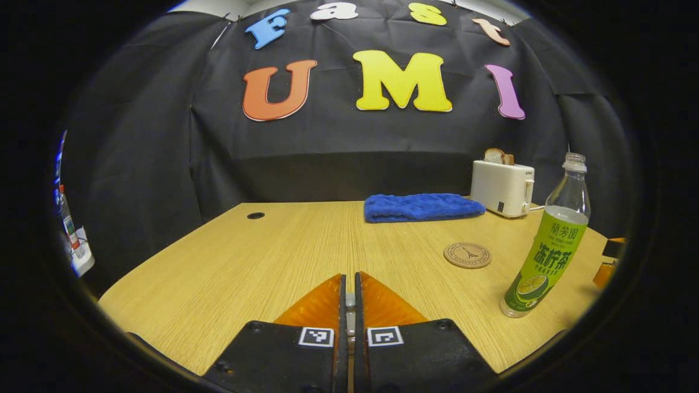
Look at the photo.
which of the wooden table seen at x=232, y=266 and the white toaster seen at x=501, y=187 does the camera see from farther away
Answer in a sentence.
The white toaster, it's more distant.
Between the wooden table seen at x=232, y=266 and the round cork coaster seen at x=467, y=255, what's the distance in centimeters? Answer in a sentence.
It's about 38.4cm.
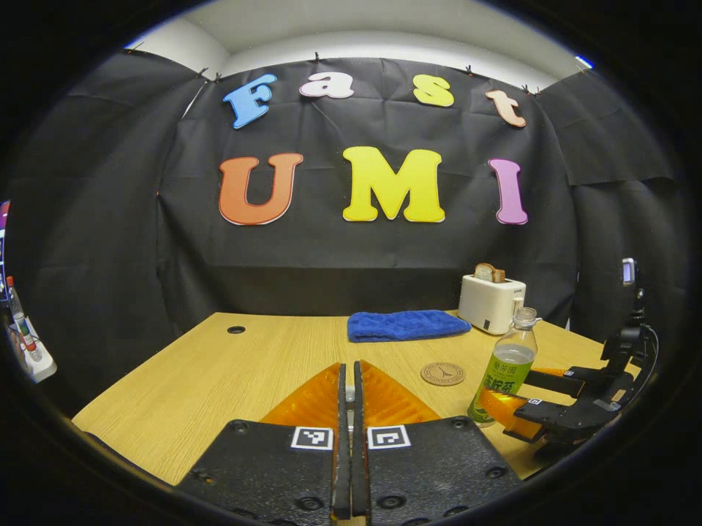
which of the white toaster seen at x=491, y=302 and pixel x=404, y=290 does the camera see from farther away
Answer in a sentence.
Pixel x=404, y=290, it's more distant.
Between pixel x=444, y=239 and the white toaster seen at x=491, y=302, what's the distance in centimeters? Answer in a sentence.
It's about 27.6cm.
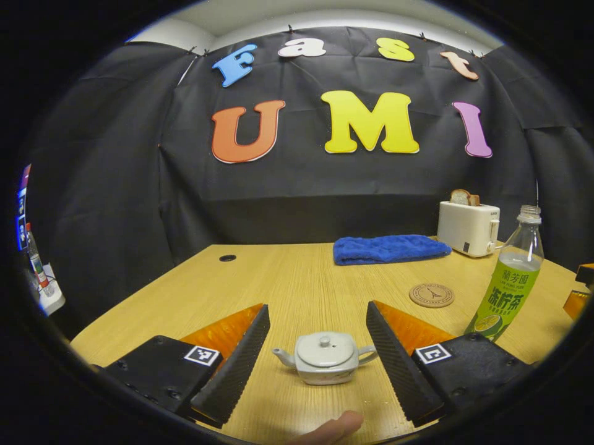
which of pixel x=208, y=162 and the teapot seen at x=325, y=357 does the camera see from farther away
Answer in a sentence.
Pixel x=208, y=162, it's more distant.
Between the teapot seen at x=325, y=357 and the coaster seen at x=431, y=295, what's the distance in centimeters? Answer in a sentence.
It's about 26.0cm.
